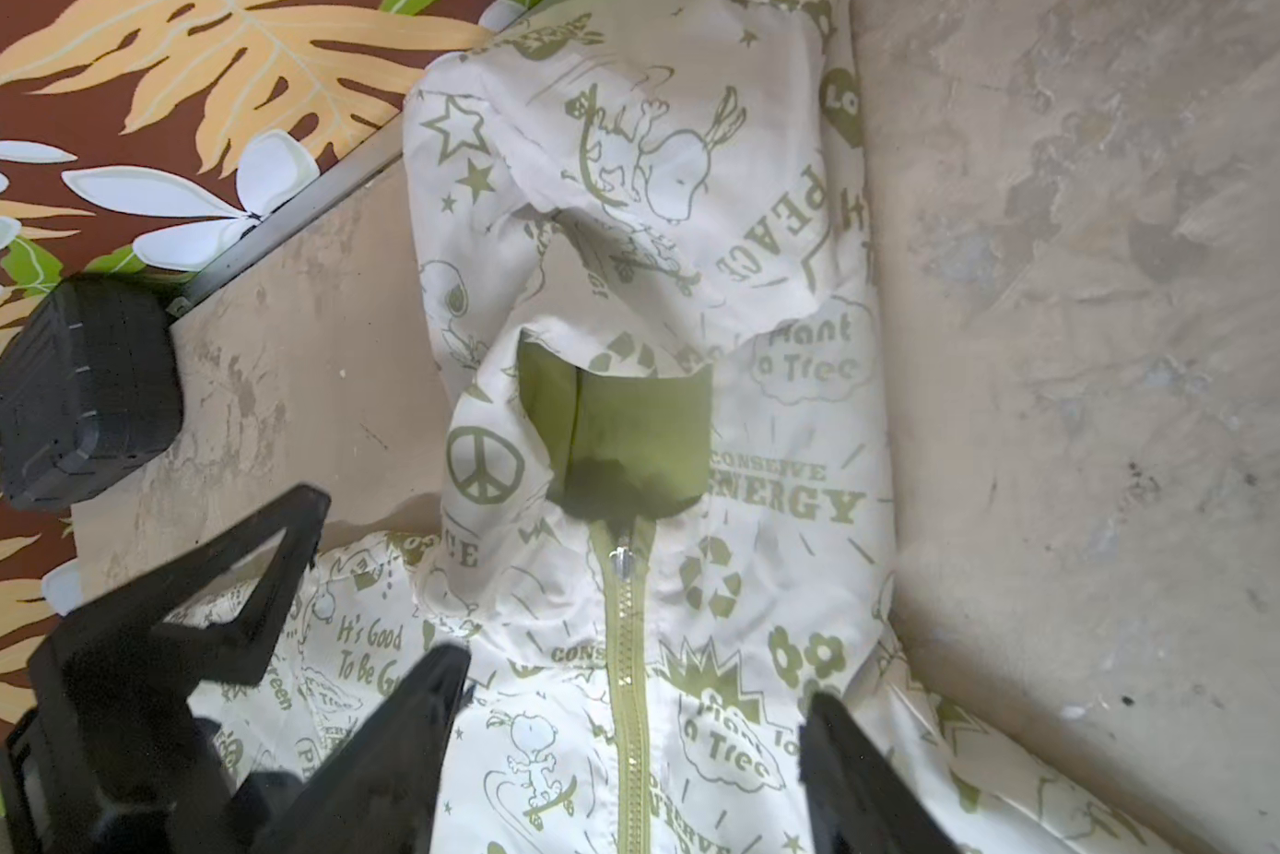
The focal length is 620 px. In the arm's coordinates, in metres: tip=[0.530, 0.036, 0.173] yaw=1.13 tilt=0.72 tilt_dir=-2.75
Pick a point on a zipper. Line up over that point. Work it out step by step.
Zipper: at (628, 557)
Going straight down, the gripper lands at: (836, 543)
Error right in the image ≈ -0.088 m
Error up in the image ≈ -0.020 m
Image right, in the arm's axes = (cos(yaw), sin(yaw)) = (cos(1.13), sin(1.13)) = (0.427, 0.904)
Image up, in the arm's axes = (-sin(yaw), cos(yaw)) = (-0.904, 0.427)
Move = error right × image right + error up × image up = -0.088 × (0.427, 0.904) + (-0.020) × (-0.904, 0.427) = (-0.019, -0.088) m
Goal = tip + move = (0.530, 0.036) + (-0.019, -0.088) = (0.511, -0.052) m
Length of the move = √((-0.019)² + (-0.088)²) = 0.090 m
Lined up already (within 0.02 m)? 0.090 ≥ 0.02, so no
